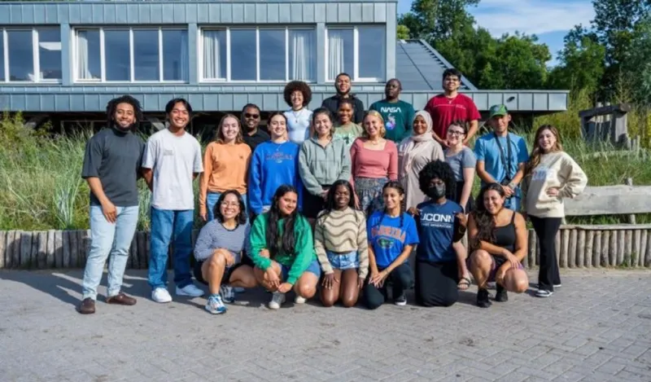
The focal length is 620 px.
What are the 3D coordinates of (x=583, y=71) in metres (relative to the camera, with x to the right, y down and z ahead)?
(17.40, -8.06, 42.00)

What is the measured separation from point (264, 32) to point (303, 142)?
14.2 m

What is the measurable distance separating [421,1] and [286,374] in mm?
60900

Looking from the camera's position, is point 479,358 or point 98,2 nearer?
point 479,358

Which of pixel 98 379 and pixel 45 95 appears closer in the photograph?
pixel 98 379

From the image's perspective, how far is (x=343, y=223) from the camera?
6207 millimetres

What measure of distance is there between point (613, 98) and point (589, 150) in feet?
41.4

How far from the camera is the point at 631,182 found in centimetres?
883

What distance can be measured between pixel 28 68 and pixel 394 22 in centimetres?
1184

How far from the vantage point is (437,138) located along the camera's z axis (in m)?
7.45

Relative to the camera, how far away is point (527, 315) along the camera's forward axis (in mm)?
5781

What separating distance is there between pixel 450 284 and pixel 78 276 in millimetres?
4580

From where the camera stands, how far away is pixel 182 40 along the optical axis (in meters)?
20.0

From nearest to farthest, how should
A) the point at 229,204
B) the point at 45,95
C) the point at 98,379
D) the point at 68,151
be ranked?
the point at 98,379 → the point at 229,204 → the point at 68,151 → the point at 45,95

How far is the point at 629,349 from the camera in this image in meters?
4.82

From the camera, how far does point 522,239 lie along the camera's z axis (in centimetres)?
628

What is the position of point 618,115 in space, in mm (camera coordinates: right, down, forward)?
(5981, -1547, 12750)

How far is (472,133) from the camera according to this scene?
7707 mm

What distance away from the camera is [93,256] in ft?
19.6

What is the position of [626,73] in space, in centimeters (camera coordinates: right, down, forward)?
(1750, -680, 3619)

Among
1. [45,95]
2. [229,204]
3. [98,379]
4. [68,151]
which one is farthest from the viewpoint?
[45,95]

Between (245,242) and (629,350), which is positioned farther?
(245,242)

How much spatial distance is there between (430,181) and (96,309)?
11.5ft
